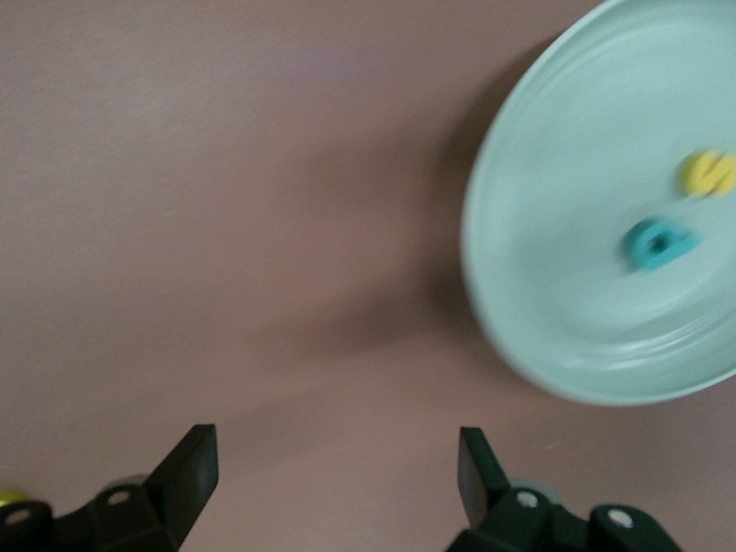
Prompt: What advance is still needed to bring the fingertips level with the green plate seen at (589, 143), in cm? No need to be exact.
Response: approximately 6 cm

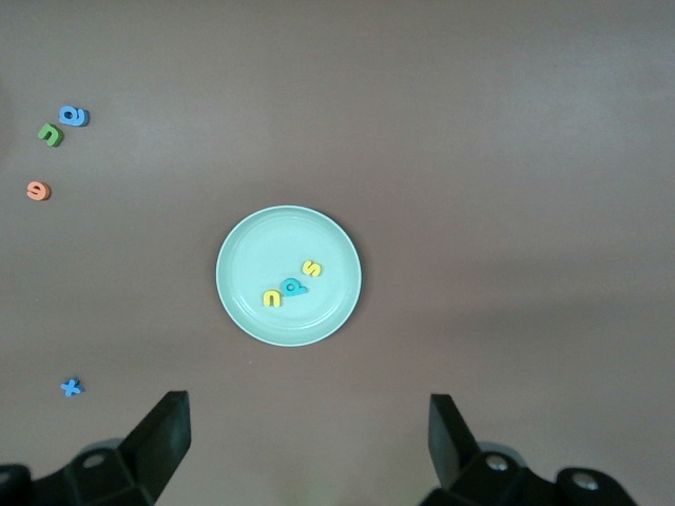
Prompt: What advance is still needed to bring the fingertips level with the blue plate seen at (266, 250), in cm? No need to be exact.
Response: approximately 42 cm

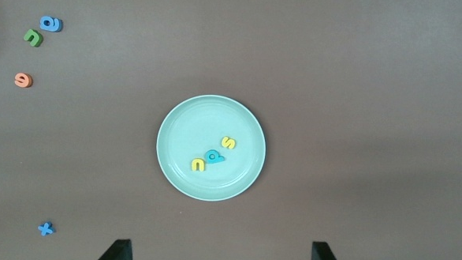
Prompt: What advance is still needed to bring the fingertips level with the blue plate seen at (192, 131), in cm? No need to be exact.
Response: approximately 41 cm

